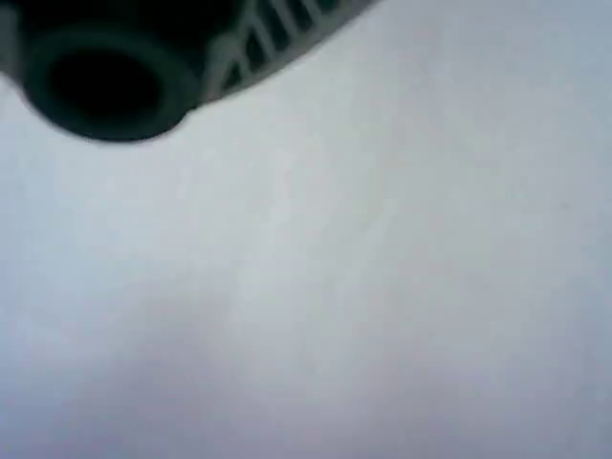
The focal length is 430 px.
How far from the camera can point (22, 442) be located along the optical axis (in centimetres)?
24.0

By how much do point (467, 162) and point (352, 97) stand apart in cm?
5.4

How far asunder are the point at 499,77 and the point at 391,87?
4.1 centimetres

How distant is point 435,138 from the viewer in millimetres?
175

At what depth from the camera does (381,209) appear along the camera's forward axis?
187 mm

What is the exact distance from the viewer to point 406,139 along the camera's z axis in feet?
0.58

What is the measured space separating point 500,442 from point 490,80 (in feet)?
0.59

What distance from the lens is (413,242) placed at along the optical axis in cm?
19.1

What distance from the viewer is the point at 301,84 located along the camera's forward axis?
0.17 metres

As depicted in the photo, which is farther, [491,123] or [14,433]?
[14,433]

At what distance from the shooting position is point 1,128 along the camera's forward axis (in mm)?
181

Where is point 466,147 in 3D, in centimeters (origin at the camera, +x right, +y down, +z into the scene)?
(6.1, -3.4, 17.6)

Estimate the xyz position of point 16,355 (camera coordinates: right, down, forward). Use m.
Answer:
(-0.153, 0.064, 0.220)

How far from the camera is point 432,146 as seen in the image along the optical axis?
17.7 cm

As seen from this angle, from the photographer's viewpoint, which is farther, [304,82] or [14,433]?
[14,433]

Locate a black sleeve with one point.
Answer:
(106, 82)

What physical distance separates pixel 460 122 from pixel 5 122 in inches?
7.40
